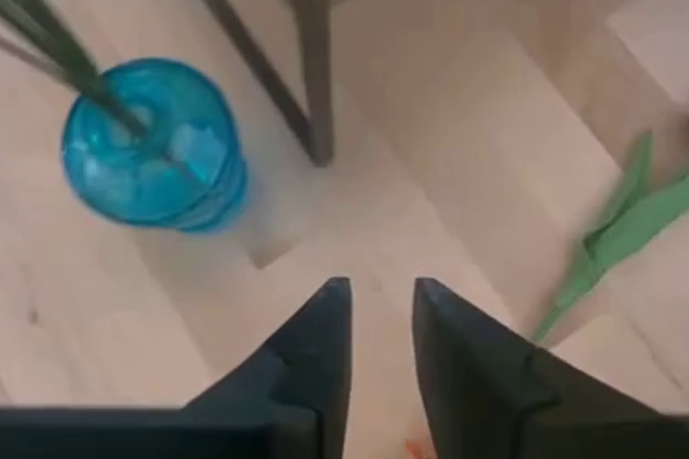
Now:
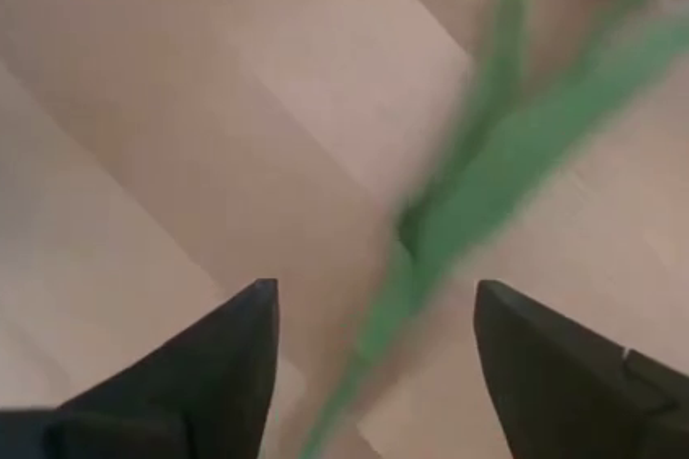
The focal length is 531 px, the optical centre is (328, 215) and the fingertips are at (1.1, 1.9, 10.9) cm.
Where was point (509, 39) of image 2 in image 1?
[642, 164]
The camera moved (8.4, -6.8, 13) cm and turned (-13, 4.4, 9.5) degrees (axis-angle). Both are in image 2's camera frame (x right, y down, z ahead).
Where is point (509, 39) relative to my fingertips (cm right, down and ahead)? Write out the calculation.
In image 1: (642, 164)
Lens distortion: too large to triangulate
Depth ≈ 13.9 cm
Right of the camera = (x - centre x) × depth / focal length = (509 - 328) × 13.9 / 531 = 4.7 cm
Down from the camera = (y - centre y) × depth / focal length = (39 - 215) × 13.9 / 531 = -4.6 cm
From the fingertips = (right, down, depth) - fingertips = (4.7, -4.6, 13.9) - (1.1, 1.9, 10.9) = (3.6, -6.5, 3.0) cm
If I closed now, would that point be between the fingertips? no
